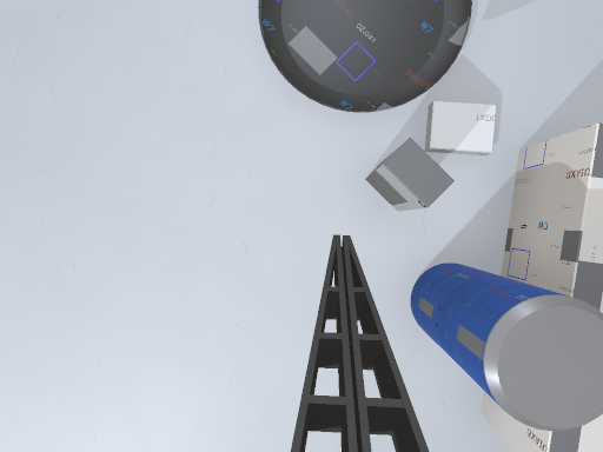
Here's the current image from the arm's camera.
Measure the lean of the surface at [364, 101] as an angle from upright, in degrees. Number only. 66
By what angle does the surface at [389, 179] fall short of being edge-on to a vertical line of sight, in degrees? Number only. 1
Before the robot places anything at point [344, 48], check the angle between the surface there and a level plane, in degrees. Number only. 0
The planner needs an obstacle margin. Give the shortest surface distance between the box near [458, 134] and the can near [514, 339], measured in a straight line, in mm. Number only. 93
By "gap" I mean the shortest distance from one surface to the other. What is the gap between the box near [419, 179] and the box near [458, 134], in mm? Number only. 28
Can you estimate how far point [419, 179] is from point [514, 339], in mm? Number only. 100
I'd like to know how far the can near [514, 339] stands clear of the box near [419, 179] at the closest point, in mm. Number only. 55
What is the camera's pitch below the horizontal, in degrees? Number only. 88
